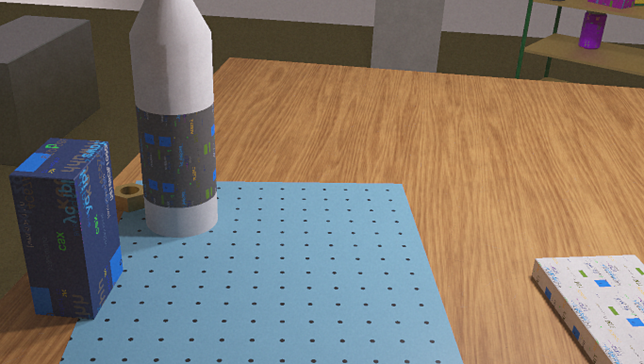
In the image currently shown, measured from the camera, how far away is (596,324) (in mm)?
657

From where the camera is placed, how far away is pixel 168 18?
0.704m

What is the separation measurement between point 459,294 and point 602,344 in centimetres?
15.0

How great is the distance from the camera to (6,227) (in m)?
2.358

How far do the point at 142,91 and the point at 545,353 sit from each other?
488 mm

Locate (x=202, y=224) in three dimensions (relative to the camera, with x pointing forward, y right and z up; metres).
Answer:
(0.813, -0.144, -0.051)

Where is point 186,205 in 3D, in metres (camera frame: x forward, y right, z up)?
(0.789, -0.158, -0.027)

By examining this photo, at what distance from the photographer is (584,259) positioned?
2.494 ft

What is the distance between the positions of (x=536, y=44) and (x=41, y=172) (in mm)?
2007

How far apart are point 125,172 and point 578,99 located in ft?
2.781

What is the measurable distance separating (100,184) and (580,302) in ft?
1.598

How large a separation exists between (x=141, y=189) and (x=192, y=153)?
0.141m

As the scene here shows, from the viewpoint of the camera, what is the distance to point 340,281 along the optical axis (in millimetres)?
740

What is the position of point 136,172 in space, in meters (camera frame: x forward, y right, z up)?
(0.961, -0.264, 0.014)

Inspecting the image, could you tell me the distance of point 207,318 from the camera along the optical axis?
673mm

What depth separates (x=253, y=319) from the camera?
675 millimetres

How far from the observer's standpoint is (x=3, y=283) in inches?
81.31

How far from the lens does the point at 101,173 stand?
2.155 feet

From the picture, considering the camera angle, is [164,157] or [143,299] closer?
[143,299]
